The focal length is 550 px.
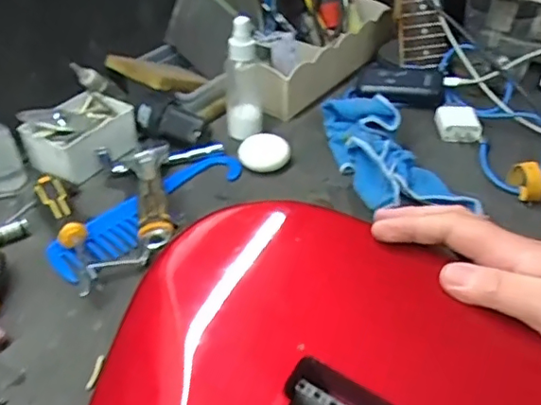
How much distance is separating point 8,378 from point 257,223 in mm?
223

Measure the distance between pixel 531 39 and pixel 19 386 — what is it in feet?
2.477

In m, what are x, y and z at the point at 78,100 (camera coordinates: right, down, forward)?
(-0.225, -0.119, 0.642)

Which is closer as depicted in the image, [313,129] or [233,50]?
[233,50]

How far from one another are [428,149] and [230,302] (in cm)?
36.1

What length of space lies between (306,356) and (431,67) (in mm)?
519

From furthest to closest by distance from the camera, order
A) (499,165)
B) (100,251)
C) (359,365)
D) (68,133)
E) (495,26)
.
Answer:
(495,26)
(499,165)
(68,133)
(100,251)
(359,365)

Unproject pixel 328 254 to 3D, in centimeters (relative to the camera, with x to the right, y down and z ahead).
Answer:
(3.9, 3.5, 37.3)

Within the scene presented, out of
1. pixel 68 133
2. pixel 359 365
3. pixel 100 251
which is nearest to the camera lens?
pixel 359 365

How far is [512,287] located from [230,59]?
0.402m

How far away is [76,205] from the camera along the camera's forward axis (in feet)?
1.890

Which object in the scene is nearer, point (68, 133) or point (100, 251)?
point (100, 251)

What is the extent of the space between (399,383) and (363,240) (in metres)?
0.101

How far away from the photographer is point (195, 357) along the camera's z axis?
321 mm

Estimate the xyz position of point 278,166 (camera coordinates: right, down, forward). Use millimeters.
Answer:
(9, -40, 603)

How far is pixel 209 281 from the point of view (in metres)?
0.358

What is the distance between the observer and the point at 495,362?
321mm

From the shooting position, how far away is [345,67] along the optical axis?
760 mm

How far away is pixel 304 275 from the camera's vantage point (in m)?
0.363

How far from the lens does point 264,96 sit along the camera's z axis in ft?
2.231

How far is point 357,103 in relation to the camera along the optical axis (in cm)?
61.8

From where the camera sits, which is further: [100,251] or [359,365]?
[100,251]

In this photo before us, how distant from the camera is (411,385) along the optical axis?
31.6cm
